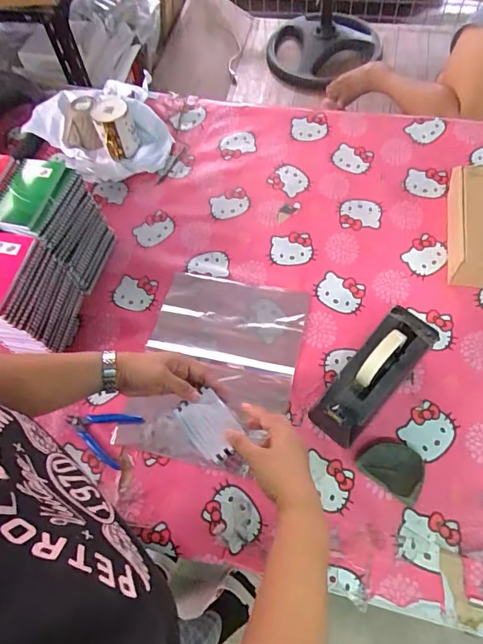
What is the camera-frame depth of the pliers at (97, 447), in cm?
69.8
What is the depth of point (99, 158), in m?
0.908
